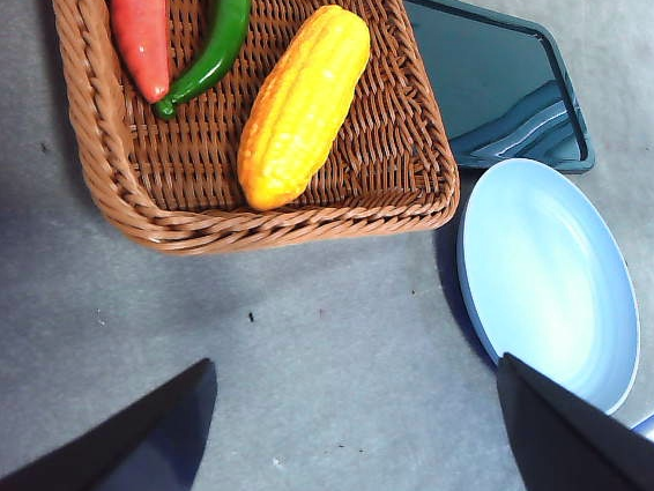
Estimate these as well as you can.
Check the distance from my fingertips to the red pepper located at x=138, y=20. Measure in millimeters.
214 millimeters.

As the gripper's camera sees it, which way, up or down, to aim at the green pepper located at x=212, y=36?
Up.

Exercise: find the lateral displacement from the fingertips to the plate located at x=547, y=284. Measure in millimeters.
152 millimeters right.

With a tolerance of 30 millimeters, is the gripper pointed at the orange-yellow corn located at x=302, y=108?
Nope.

What is the fingertip distance to the brown wicker basket located at x=176, y=220? Measure in millimeters.
112 millimeters.

